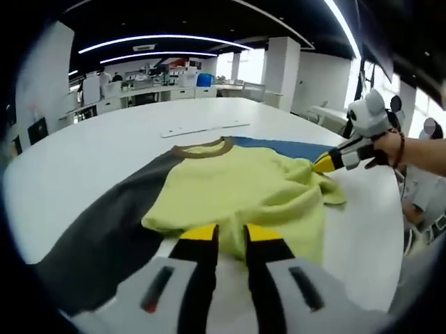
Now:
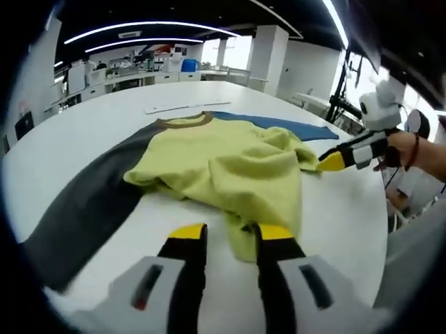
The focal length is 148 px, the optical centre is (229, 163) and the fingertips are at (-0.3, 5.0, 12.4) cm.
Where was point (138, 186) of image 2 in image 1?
[157, 231]
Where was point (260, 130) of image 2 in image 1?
[282, 159]
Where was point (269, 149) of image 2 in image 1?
[293, 186]
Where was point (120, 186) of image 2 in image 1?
[136, 230]
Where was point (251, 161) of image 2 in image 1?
[275, 202]
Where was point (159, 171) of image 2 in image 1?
[178, 216]
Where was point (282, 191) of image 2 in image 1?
[306, 233]
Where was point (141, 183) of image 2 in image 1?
[161, 230]
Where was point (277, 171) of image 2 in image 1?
[301, 212]
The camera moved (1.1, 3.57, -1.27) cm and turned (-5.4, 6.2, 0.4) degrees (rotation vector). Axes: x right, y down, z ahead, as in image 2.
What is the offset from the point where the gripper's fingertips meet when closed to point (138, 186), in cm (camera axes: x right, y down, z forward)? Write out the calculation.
Same point in image 1: (157, 231)
Lens distortion: too large to triangulate
Estimated depth ≈ 14.5 cm
Right of the camera ≈ -10.5 cm
Down from the camera ≈ 2.6 cm
From the fingertips = (right, down, depth) − fingertips = (-10.5, 2.6, 14.5) − (-0.3, 5.0, 12.4) = (-10.2, -2.4, 2.1) cm
If I closed now, would that point be between the fingertips? no
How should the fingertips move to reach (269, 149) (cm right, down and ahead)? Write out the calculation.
Same point in image 1: (293, 186)
Lens distortion: too large to triangulate
Estimated depth ≈ 18.9 cm
Right of the camera ≈ 5.3 cm
Down from the camera ≈ -1.9 cm
From the fingertips = (right, down, depth) − fingertips = (5.3, -1.9, 18.9) − (-0.3, 5.0, 12.4) = (5.6, -6.9, 6.5) cm
If I closed now, would that point be between the fingertips? no
